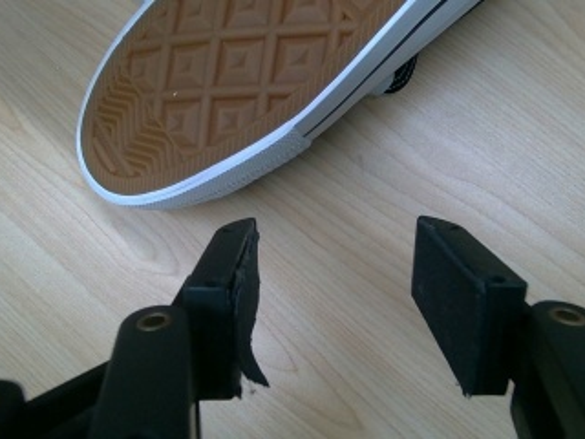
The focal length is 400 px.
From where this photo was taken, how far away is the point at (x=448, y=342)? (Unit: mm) 85mm
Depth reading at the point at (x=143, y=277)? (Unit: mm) 204mm
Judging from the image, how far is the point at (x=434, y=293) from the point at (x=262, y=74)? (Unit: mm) 103mm
